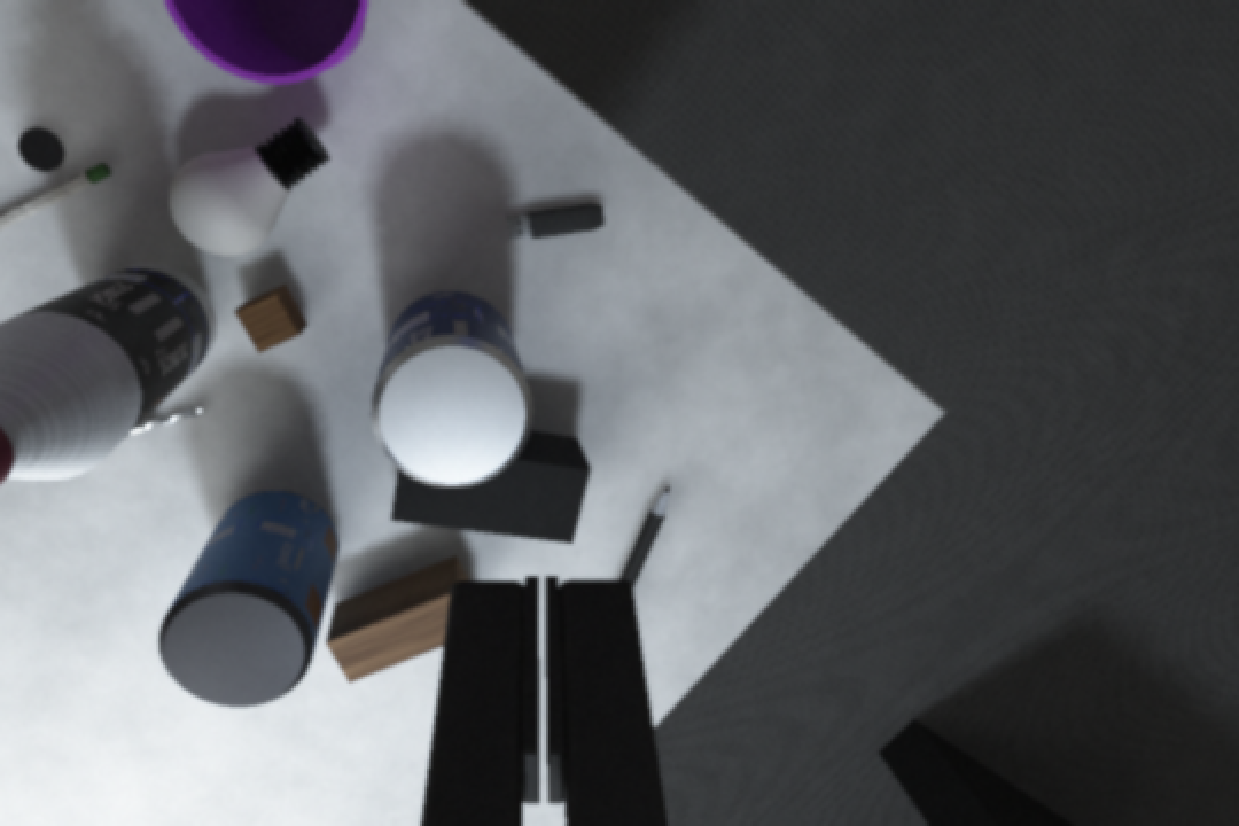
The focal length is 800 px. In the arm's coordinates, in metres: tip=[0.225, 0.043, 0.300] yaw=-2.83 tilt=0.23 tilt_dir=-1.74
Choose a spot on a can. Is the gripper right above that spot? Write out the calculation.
Can: at (450, 391)
Going straight down, the gripper lands at: (475, 275)
Error right in the image ≈ -0.017 m
Error up in the image ≈ -0.032 m
Image right, in the arm's axes = (cos(yaw), sin(yaw)) = (cos(-2.83), sin(-2.83)) = (-0.952, -0.307)
Image up, in the arm's axes = (-sin(yaw), cos(yaw)) = (0.307, -0.952)
Move = error right · image right + error up · image up = -0.017 · (-0.952, -0.307) + (-0.032) · (0.307, -0.952) = (0.006, 0.036) m
New position = tip + move = (0.225, 0.043) + (0.006, 0.036) = (0.231, 0.079) m
Distance to move = √(0.006² + 0.036²) = 0.036 m
Lined up (within 0.02 m)? 0.036 ≥ 0.02, so no
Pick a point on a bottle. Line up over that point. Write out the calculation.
Bottle: at (56, 386)
Going straight down, the gripper lands at: (475, 275)
Error right in the image ≈ -0.158 m
Error up in the image ≈ -0.008 m
Image right, in the arm's axes = (cos(yaw), sin(yaw)) = (cos(-2.83), sin(-2.83)) = (-0.952, -0.307)
Image up, in the arm's axes = (-sin(yaw), cos(yaw)) = (0.307, -0.952)
Move = error right · image right + error up · image up = -0.158 · (-0.952, -0.307) + (-0.008) · (0.307, -0.952) = (0.148, 0.056) m
New position = tip + move = (0.225, 0.043) + (0.148, 0.056) = (0.373, 0.099) m
Distance to move = √(0.148² + 0.056²) = 0.158 m
Lined up before the move (within 0.02 m)? 0.158 ≥ 0.02, so no
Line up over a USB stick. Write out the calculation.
USB stick: at (556, 221)
Going straight down, the gripper lands at: (475, 275)
Error right in the image ≈ 0.044 m
Error up in the image ≈ 0.030 m
Image right, in the arm's axes = (cos(yaw), sin(yaw)) = (cos(-2.83), sin(-2.83)) = (-0.952, -0.307)
Image up, in the arm's axes = (-sin(yaw), cos(yaw)) = (0.307, -0.952)
Move = error right · image right + error up · image up = 0.044 · (-0.952, -0.307) + 0.030 · (0.307, -0.952) = (-0.033, -0.042) m
New position = tip + move = (0.225, 0.043) + (-0.033, -0.042) = (0.192, 0.001) m
Distance to move = √((-0.033)² + (-0.042)²) = 0.053 m
Lined up before the move (within 0.02 m)? 0.053 ≥ 0.02, so no
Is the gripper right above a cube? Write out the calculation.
Cube: at (271, 317)
Going straight down, the gripper lands at: (475, 275)
Error right in the image ≈ -0.110 m
Error up in the image ≈ -0.014 m
Image right, in the arm's axes = (cos(yaw), sin(yaw)) = (cos(-2.83), sin(-2.83)) = (-0.952, -0.307)
Image up, in the arm's axes = (-sin(yaw), cos(yaw)) = (0.307, -0.952)
Move = error right · image right + error up · image up = -0.110 · (-0.952, -0.307) + (-0.014) · (0.307, -0.952) = (0.100, 0.047) m
New position = tip + move = (0.225, 0.043) + (0.100, 0.047) = (0.325, 0.090) m
Distance to move = √(0.100² + 0.047²) = 0.110 m
Lined up (within 0.02 m)? 0.110 ≥ 0.02, so no
